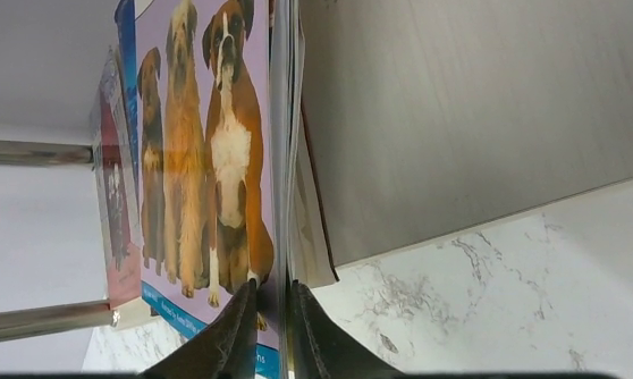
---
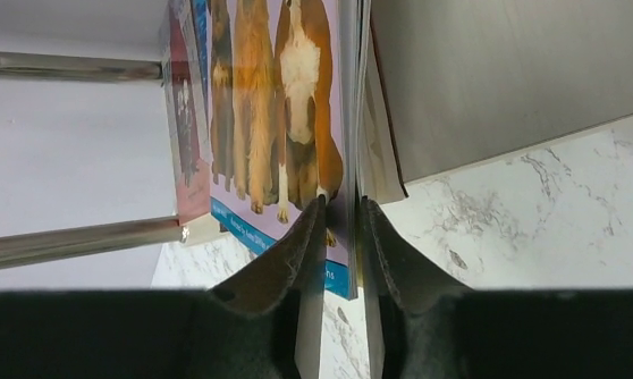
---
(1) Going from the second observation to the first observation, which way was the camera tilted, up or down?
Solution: Up
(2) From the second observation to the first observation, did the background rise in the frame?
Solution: No
